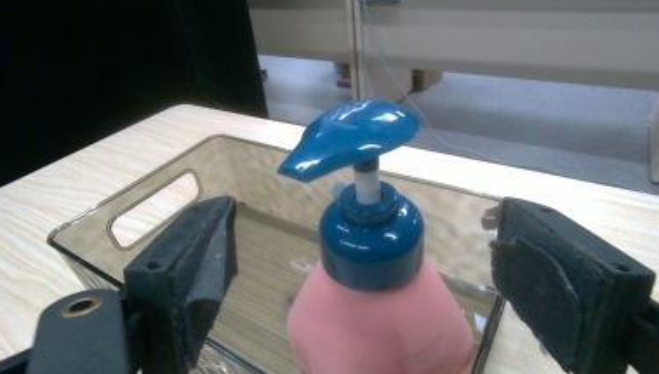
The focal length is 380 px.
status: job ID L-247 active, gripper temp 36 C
**Question:** distance from the bin located at (249, 169) to the pump bottle located at (383, 333)? Reply in plain English.
**Answer:** I get 24 cm.

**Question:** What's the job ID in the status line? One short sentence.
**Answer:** The job ID is L-247.

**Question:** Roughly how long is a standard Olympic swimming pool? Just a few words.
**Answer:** 50 metres long

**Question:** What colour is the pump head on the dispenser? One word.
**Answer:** Blue

**Question:** The bin located at (249, 169) closer than 60 cm to the lens? Yes or no?
**Answer:** Yes.

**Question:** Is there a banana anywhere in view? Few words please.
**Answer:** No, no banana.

**Question:** distance camera the pump bottle located at (383, 333)
Reply in plain English.
**Answer:** Estimated at 13 cm.

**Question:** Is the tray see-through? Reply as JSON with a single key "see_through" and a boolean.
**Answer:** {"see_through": true}

